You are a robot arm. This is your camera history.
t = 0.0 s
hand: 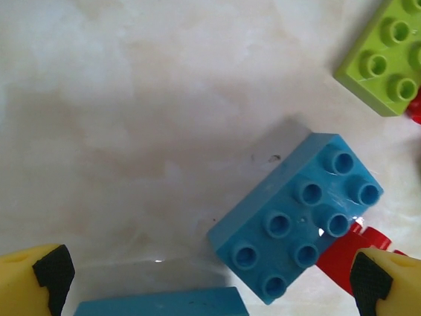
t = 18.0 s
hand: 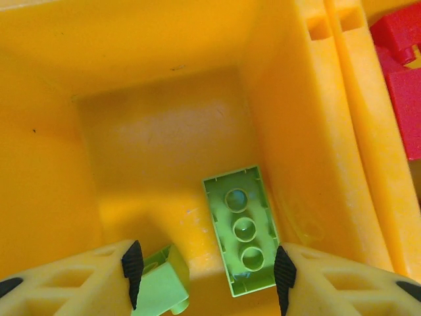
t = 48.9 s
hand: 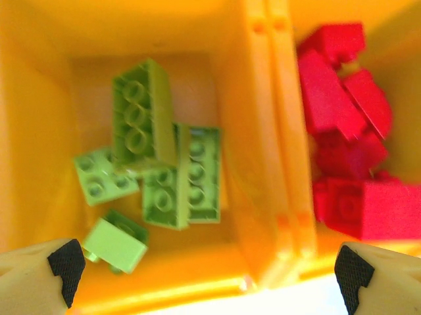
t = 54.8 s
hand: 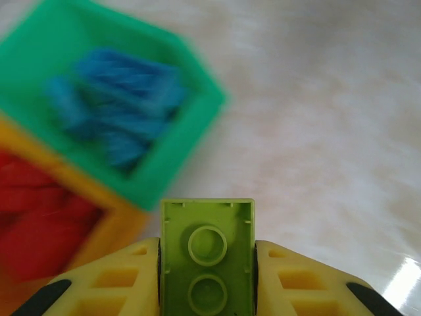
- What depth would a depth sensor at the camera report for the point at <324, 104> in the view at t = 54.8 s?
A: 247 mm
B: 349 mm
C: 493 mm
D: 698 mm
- A
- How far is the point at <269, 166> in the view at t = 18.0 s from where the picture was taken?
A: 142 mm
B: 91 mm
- A
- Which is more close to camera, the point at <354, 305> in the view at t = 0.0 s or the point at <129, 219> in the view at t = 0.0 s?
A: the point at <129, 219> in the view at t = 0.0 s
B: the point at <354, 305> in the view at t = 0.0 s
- A
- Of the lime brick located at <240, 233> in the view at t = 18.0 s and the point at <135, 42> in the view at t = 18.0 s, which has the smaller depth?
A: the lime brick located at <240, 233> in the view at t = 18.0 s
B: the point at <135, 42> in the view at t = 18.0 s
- B
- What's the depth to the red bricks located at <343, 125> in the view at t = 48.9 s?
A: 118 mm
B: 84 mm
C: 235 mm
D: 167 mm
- D
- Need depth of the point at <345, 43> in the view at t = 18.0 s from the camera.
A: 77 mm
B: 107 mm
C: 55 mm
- A
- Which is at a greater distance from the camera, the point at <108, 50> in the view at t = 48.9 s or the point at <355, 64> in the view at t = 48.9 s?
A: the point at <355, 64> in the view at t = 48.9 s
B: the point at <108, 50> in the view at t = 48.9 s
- A
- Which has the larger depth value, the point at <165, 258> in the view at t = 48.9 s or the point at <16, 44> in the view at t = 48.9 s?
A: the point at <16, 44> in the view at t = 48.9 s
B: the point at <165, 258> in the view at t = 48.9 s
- B
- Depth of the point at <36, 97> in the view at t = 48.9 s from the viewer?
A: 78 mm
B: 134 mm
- B
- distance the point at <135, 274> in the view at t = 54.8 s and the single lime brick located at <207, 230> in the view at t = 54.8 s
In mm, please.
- 27 mm
